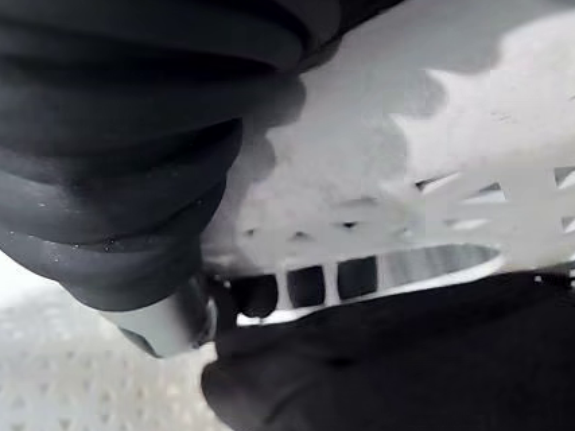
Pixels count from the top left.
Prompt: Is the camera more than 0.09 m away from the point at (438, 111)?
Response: No.

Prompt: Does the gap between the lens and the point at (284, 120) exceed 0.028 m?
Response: Yes.

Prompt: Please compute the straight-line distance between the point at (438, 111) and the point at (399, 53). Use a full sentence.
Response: The point at (438, 111) and the point at (399, 53) are 0.012 m apart.

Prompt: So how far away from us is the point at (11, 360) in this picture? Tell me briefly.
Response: The depth of the point at (11, 360) is 0.156 m.

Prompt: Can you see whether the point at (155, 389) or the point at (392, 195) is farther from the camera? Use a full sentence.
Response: Out of the point at (155, 389) and the point at (392, 195), the one further from the camera is the point at (155, 389).

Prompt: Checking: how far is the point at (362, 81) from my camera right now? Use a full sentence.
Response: By my estimate, the point at (362, 81) is 0.064 m from the camera.

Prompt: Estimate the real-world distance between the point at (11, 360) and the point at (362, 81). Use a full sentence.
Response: In the real scene, the point at (11, 360) and the point at (362, 81) are separated by 0.167 m, point to point.

